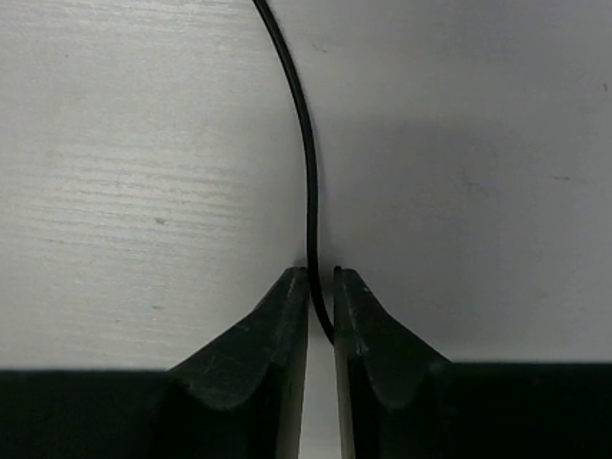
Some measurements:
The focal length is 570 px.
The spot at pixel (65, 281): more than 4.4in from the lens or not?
Yes
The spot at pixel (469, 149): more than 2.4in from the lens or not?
Yes
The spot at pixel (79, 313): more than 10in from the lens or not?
No
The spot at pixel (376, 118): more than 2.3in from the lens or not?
Yes
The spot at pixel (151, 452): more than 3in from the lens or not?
No
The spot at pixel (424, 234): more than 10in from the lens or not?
No
